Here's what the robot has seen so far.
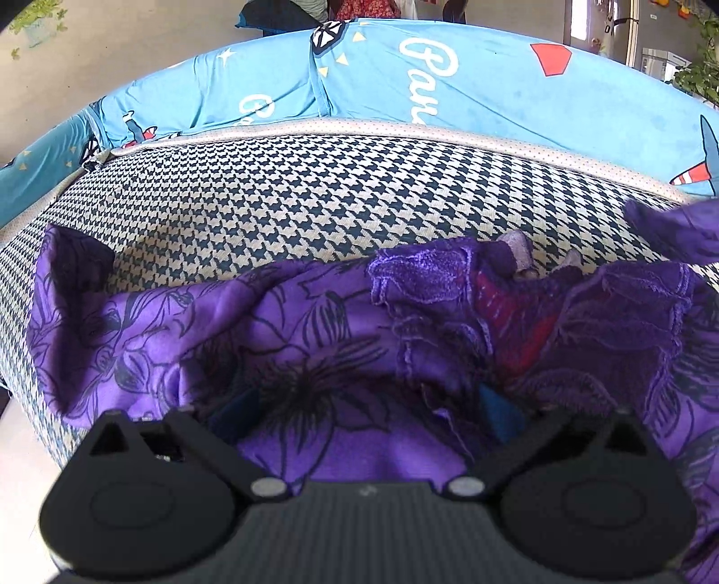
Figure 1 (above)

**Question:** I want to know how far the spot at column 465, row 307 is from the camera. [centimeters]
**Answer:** 16.0

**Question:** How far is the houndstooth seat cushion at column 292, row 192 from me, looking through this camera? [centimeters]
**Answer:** 34.0

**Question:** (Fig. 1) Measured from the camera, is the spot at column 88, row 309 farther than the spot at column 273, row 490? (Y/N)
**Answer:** Y

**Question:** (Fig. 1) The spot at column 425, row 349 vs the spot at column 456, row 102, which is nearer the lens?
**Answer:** spot at column 425, row 349

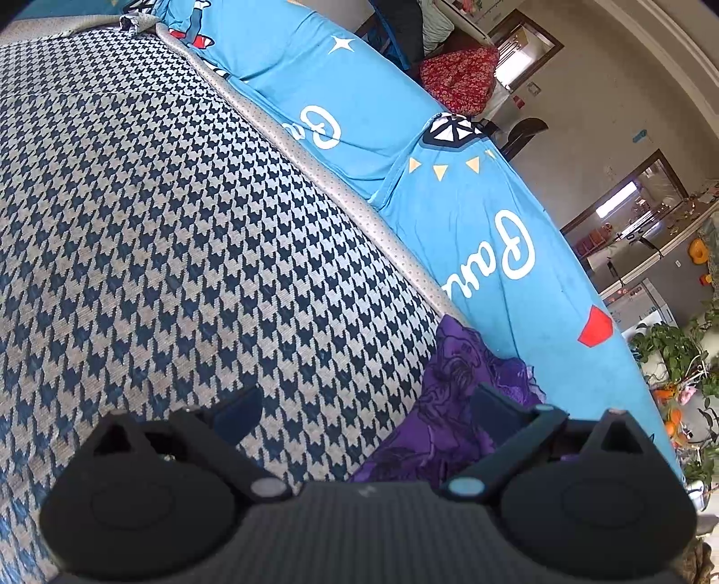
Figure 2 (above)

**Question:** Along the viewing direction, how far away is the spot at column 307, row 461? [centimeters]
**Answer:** 22.8

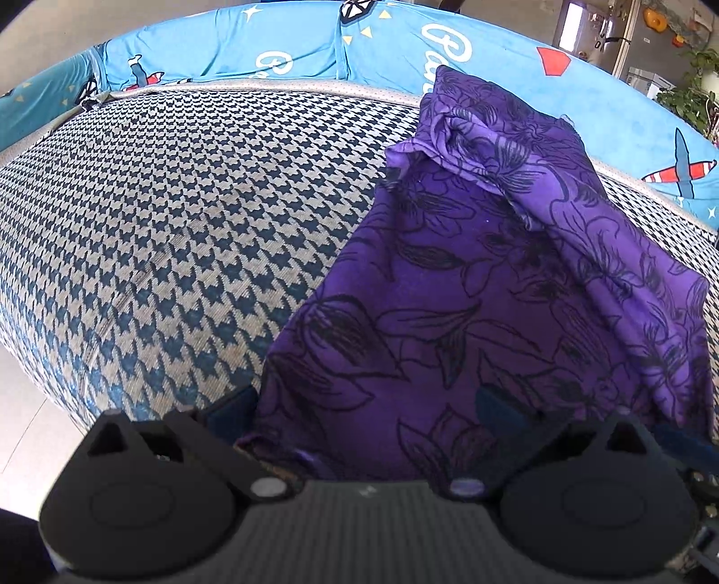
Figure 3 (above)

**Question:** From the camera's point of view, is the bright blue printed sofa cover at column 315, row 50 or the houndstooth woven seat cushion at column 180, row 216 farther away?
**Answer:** bright blue printed sofa cover

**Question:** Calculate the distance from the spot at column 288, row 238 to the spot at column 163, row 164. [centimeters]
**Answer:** 22.1

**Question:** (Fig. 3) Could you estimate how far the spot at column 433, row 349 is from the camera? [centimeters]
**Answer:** 17.9

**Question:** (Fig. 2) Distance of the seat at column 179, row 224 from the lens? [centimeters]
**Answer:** 25.9

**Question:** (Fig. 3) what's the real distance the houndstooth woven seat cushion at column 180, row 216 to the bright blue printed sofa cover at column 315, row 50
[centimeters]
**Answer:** 41.2

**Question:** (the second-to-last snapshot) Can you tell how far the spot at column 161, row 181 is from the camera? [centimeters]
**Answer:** 26.4

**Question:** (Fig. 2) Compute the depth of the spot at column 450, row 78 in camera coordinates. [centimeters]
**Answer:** 135.4

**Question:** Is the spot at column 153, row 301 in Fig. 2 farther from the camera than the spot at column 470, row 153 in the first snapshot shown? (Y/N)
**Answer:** N

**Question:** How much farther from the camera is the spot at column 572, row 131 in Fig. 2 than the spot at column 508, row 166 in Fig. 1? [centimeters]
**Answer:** 272.6

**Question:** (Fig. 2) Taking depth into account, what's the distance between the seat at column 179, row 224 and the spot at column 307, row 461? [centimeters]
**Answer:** 22.7

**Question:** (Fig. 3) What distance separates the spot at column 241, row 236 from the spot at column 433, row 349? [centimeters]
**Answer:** 16.1

